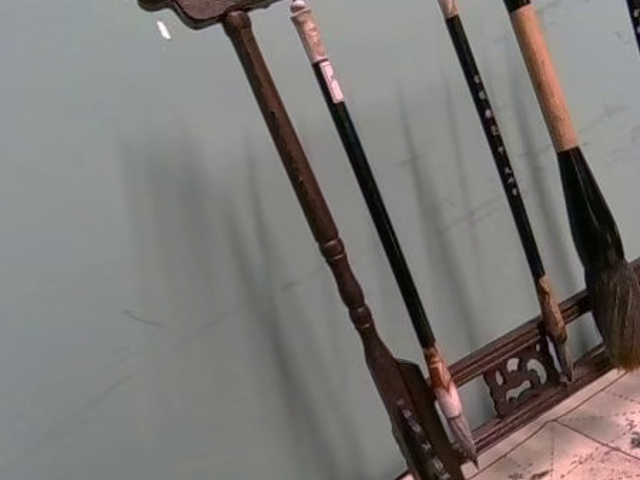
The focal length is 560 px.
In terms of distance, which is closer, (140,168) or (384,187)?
(140,168)

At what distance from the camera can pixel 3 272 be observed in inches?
13.17

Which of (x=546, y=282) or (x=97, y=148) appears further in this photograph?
(x=97, y=148)

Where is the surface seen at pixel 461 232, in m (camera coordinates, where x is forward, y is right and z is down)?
(0.411, 0.104, -0.005)

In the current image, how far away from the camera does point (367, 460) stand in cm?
40.5

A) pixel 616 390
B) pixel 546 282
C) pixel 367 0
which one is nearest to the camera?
pixel 546 282

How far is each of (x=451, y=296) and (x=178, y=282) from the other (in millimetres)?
195

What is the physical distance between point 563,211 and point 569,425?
175mm

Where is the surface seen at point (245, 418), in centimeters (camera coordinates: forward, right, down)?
(38.2, -5.1, 12.2)

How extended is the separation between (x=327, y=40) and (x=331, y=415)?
25.7 cm

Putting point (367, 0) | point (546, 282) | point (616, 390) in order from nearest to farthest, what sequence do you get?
point (546, 282)
point (616, 390)
point (367, 0)

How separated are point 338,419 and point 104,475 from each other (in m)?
0.159

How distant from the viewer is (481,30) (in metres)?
0.403

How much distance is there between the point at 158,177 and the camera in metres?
0.354

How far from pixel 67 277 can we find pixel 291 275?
138 mm

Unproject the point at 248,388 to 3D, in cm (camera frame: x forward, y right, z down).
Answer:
(38.1, -4.8, 10.1)

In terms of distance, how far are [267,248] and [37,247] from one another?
0.137m

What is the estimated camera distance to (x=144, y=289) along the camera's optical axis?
0.357 meters

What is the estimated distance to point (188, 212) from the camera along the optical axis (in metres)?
0.361

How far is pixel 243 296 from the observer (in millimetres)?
375

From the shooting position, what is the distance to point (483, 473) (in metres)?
0.320

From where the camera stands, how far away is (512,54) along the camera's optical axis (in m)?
0.412
